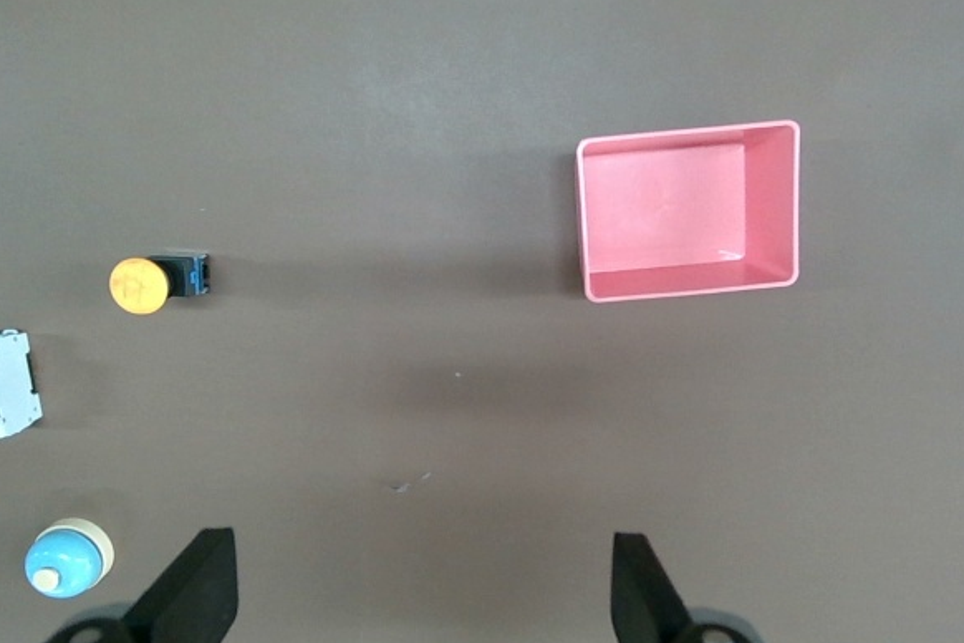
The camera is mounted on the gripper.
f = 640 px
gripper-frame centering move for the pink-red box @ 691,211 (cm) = right by 18.1 and up by 10.1
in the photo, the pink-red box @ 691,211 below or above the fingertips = above
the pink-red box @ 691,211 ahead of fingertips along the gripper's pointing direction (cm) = 33.7
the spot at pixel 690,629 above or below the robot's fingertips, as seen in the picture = below
